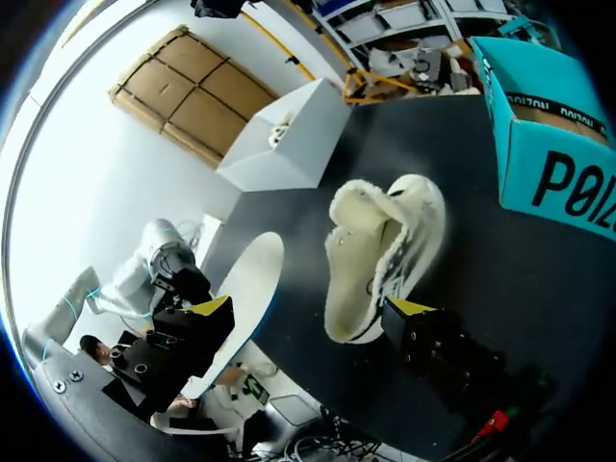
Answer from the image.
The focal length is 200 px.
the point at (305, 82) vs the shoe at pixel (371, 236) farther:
The point at (305, 82)
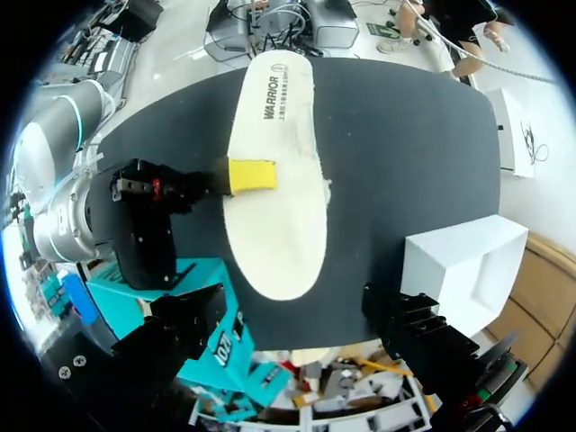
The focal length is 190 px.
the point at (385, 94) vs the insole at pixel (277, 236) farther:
The point at (385, 94)
